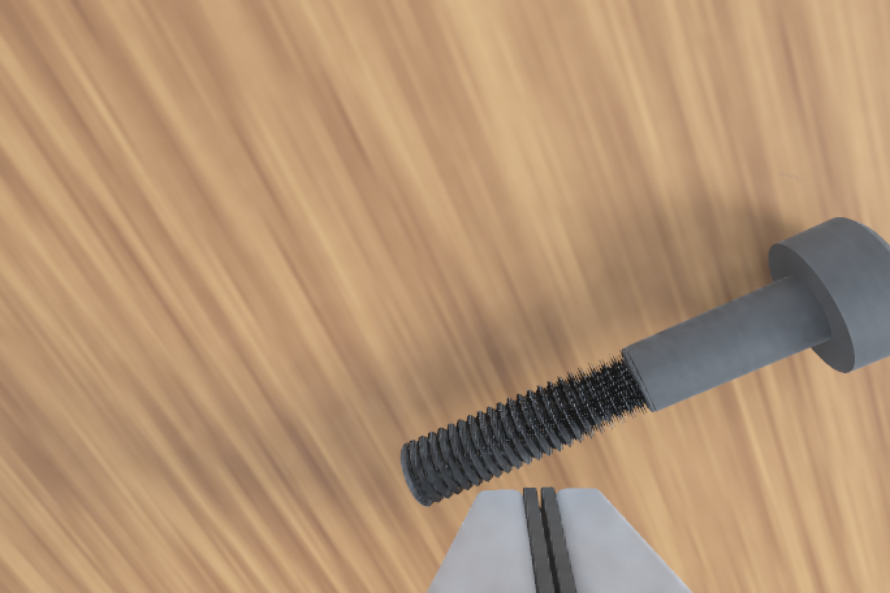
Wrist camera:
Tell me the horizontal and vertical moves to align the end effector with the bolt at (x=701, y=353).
right 2.0 centimetres, then up 3.0 centimetres

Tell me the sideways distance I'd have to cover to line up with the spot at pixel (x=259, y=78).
left 3.7 centimetres

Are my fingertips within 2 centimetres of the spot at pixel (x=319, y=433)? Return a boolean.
false

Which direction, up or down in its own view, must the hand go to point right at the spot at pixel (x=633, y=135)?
up

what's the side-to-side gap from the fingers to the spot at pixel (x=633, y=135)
right 1.3 centimetres

